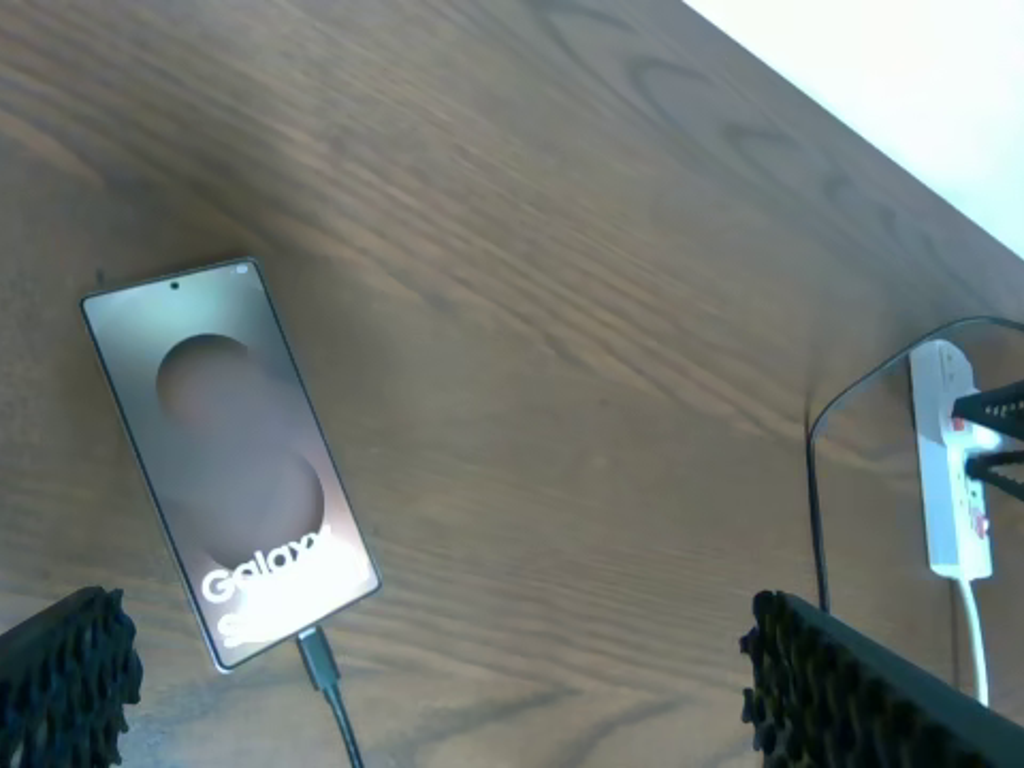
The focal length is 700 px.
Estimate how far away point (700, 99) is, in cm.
55.2
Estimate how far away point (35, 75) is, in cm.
29.1
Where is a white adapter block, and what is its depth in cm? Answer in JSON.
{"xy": [952, 438], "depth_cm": 58.2}
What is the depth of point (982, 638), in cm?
59.5
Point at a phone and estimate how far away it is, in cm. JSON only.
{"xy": [203, 376], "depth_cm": 29.2}
